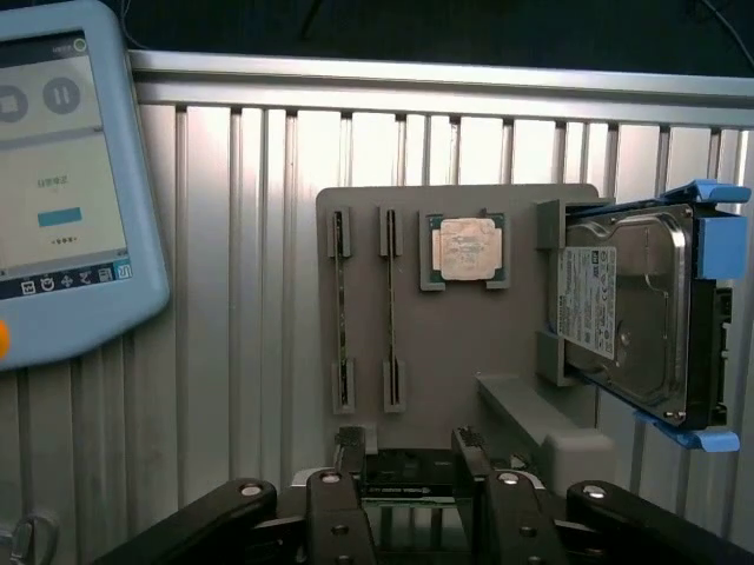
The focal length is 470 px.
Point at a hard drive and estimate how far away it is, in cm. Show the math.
Location: (640, 323)
Edge pixels: (642, 409), (645, 207)
Span in pixels = √((645 − 642)² + (409 − 207)²) = 202 px
Actual span ≈ 10.2 cm
Distance = focal length × actual span ÷ span in pixels = 470 × 10.2 ÷ 202 = 23.7 cm
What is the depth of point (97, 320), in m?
0.307
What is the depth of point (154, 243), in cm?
30.9
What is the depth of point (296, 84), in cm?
33.6
